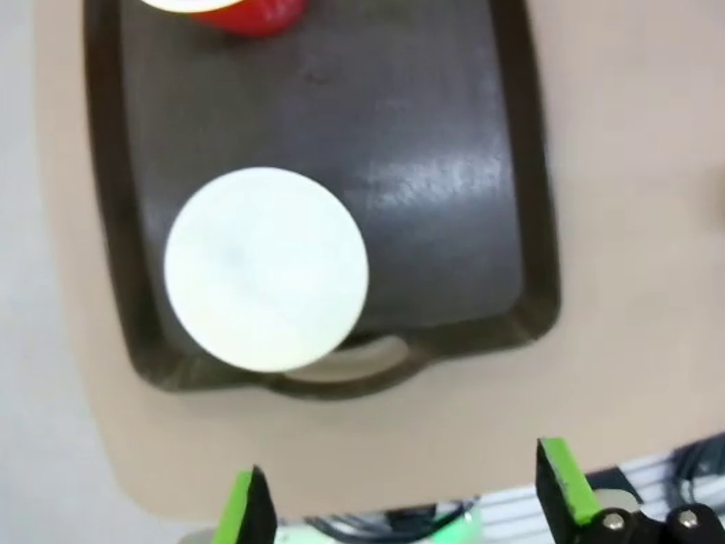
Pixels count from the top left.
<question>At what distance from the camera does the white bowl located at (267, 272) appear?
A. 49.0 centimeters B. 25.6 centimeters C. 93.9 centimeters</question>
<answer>B</answer>
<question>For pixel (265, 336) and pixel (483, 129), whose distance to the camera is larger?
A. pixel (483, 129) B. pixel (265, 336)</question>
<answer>A</answer>
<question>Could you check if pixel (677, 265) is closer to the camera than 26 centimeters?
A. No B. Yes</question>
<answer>A</answer>
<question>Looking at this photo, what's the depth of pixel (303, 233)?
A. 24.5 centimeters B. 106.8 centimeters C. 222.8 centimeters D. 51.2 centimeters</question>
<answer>A</answer>
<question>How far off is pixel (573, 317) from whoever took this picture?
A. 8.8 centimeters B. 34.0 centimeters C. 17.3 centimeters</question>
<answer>B</answer>
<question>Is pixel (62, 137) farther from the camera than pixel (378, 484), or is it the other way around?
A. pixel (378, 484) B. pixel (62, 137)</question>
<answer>A</answer>
